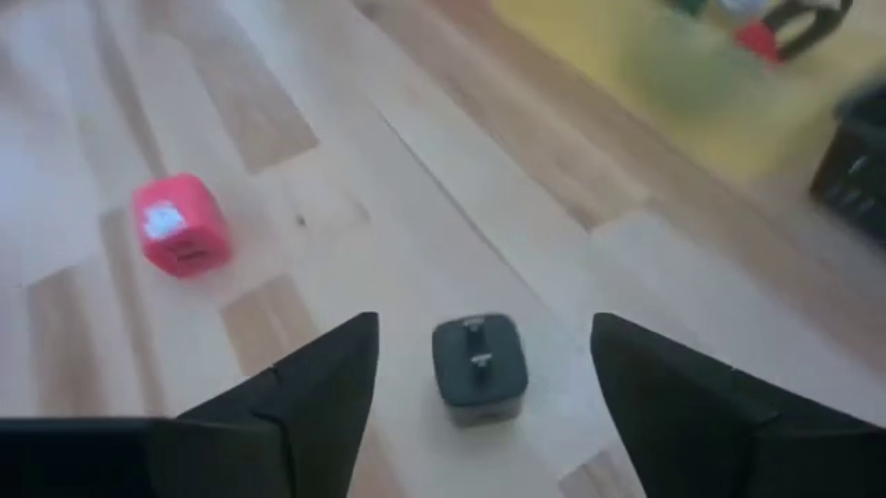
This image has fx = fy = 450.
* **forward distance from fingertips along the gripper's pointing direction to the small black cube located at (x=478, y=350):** 4 cm
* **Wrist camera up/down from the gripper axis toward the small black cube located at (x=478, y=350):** down
